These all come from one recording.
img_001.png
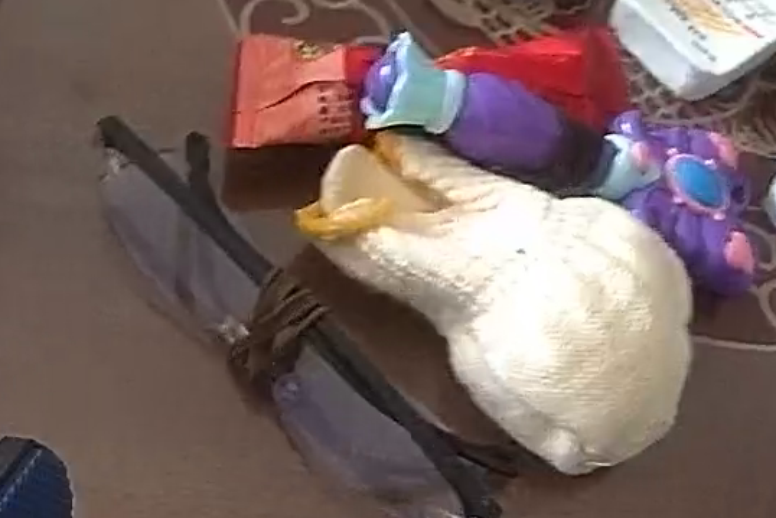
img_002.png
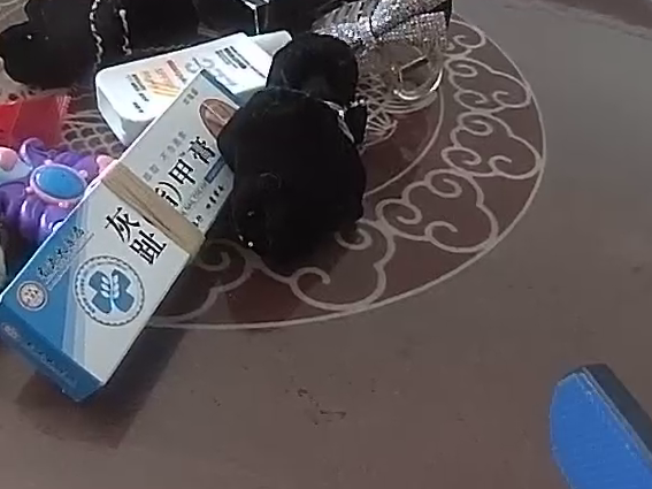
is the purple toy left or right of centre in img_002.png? left
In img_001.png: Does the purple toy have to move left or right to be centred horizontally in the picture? left
